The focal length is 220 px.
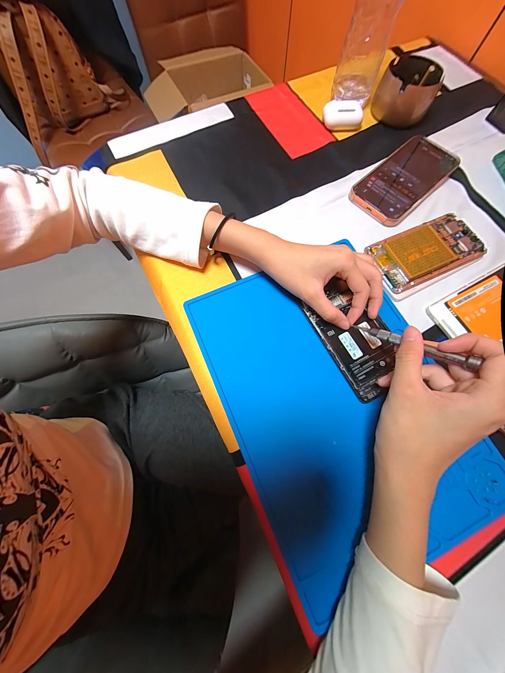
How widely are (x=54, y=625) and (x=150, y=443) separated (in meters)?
0.203

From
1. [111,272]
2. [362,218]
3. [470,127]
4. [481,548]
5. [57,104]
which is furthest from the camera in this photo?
[111,272]

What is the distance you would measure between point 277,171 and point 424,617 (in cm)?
47.3

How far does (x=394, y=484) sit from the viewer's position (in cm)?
16.2

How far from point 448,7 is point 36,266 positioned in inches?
64.66

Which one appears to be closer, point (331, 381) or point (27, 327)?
point (331, 381)

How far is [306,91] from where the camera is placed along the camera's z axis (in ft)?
1.286

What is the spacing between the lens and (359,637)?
5.89 inches

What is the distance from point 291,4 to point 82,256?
1554 millimetres

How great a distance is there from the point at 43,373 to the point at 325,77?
0.766m

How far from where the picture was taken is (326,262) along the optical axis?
21.8 cm

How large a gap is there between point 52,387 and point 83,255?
987mm

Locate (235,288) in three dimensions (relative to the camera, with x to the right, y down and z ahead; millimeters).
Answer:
(-21, -58, 269)

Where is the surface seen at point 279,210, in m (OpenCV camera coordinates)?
(0.038, -0.177, 0.309)

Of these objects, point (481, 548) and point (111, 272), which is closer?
point (481, 548)

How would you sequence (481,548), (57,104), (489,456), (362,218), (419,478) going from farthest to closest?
(57,104) > (362,218) > (489,456) > (481,548) > (419,478)

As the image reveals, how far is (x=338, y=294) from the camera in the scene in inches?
10.19

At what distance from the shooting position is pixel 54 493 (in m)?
0.274

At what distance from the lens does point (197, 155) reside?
0.343 meters

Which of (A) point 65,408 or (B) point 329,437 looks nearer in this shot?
(B) point 329,437

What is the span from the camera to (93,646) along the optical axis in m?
0.360

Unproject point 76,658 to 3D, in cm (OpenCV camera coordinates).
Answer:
(-27.8, 50.9, 34.9)

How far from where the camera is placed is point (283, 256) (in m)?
0.230
